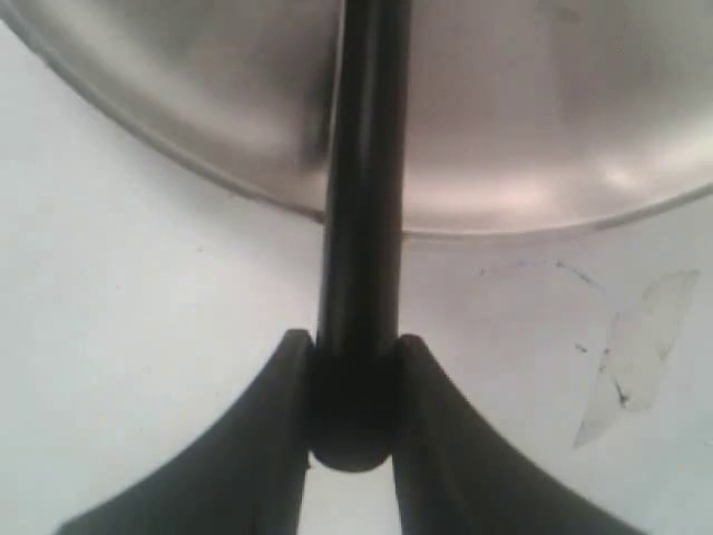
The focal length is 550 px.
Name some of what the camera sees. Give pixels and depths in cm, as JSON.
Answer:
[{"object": "knife", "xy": [359, 223], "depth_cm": 11.4}, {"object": "plate", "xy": [202, 124], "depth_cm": 13.9}]

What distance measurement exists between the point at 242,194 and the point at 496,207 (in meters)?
0.068

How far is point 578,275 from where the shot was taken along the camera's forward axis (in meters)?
0.155

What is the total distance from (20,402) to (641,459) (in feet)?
0.616

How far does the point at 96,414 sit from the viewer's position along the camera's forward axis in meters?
0.163

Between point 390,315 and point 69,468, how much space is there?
0.121m

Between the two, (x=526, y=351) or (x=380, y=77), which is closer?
(x=380, y=77)

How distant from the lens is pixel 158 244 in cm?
15.0

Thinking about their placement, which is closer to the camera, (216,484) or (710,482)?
(216,484)

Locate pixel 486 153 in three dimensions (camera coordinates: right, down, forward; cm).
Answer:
(3.4, -2.3, 14.3)

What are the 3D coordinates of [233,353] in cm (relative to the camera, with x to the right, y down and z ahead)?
(-3.5, 3.2, 15.9)

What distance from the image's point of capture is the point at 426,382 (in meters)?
0.098

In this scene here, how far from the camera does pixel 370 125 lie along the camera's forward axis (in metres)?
0.117

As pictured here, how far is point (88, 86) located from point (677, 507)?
21.3 centimetres

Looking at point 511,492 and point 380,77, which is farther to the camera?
point 380,77

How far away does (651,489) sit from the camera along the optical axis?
0.575ft

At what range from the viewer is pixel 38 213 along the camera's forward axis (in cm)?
14.7

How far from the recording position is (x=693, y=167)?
0.472 ft
